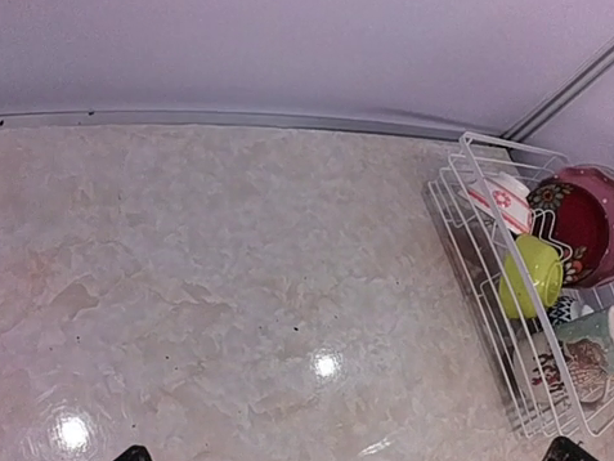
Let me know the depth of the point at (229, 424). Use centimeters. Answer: 35.7 cm.
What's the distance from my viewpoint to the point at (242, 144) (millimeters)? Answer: 521 mm.
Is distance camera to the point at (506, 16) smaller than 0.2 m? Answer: No.
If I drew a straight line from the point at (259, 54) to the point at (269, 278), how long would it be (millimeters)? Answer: 253 mm.
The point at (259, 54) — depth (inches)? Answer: 19.4 in.
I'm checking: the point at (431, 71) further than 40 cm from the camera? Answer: Yes.
